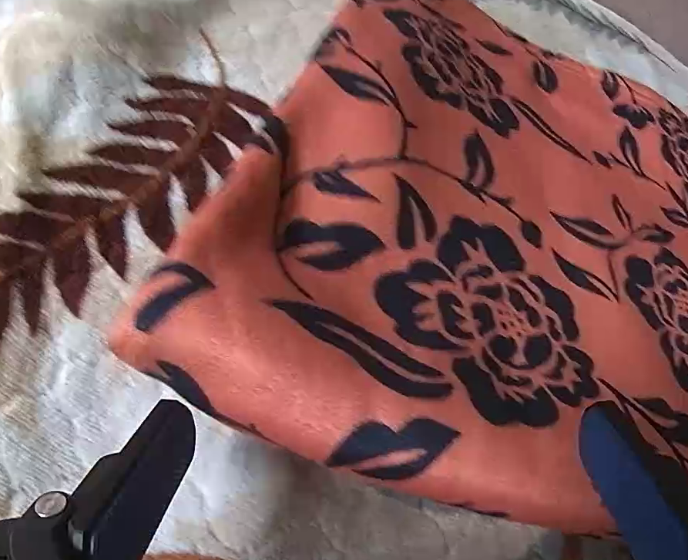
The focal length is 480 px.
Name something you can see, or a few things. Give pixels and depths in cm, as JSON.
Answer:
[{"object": "leaf-print blanket", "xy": [22, 173], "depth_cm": 13.8}]

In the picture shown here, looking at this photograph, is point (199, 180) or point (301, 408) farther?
point (199, 180)

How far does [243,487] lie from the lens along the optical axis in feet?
0.41

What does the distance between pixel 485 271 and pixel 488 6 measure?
237 mm

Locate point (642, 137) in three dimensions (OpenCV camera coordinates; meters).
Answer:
(0.168, -0.081, 0.222)

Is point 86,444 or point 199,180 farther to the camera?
point 199,180

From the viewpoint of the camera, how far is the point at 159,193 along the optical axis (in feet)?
0.52

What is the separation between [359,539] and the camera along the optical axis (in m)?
0.13

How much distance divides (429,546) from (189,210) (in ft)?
0.45

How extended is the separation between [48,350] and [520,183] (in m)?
0.18

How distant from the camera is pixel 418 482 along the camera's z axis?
0.349ft

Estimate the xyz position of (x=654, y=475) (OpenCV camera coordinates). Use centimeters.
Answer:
(5.8, 3.8, 7.0)

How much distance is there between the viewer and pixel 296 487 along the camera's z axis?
0.423 feet

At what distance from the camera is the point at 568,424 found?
120mm

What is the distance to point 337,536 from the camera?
12.5 cm

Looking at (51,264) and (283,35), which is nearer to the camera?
(51,264)

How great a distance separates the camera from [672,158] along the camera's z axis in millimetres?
220

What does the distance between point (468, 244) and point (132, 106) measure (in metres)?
0.14
